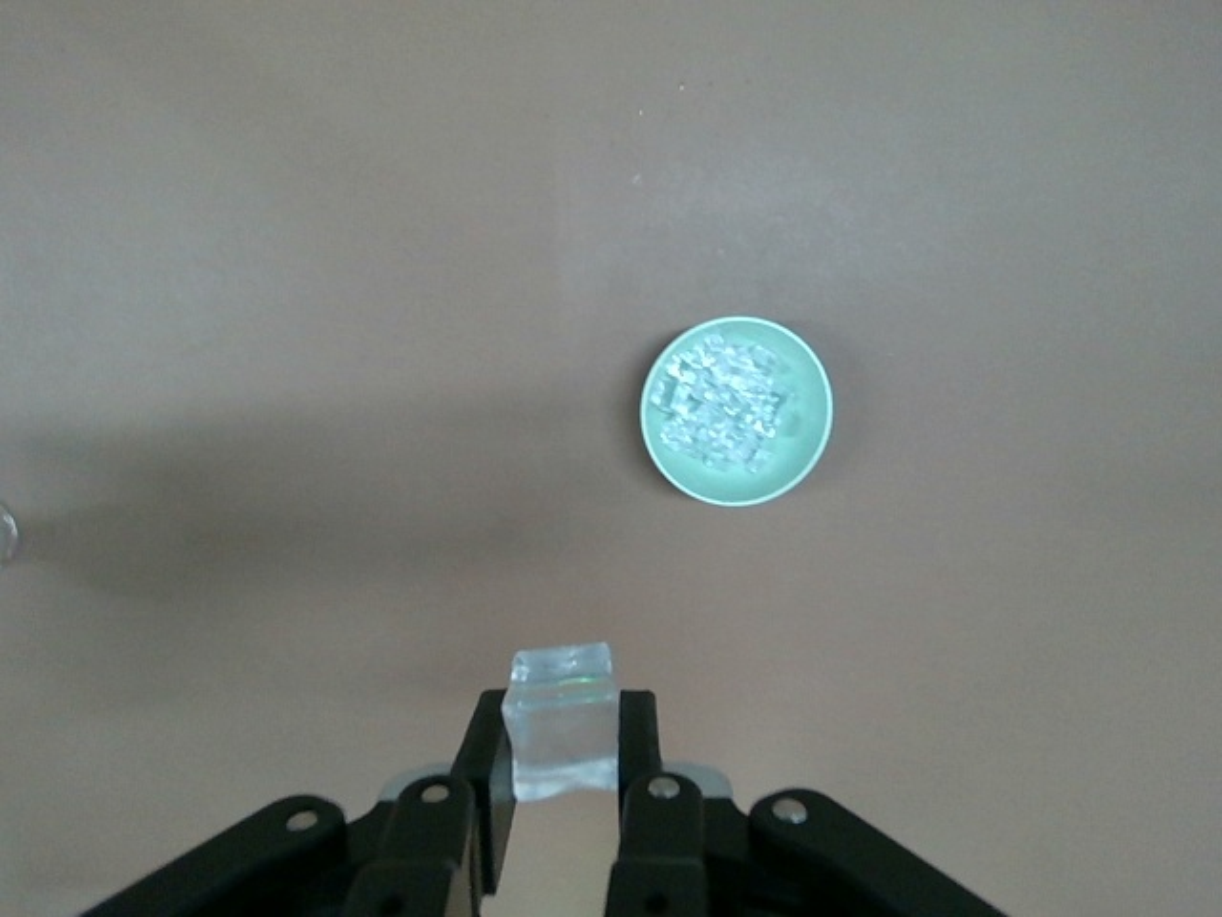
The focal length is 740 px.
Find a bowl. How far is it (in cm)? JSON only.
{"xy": [736, 411], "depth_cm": 54.7}
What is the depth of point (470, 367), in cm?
57.0
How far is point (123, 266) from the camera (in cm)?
55.8
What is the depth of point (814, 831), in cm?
10.3
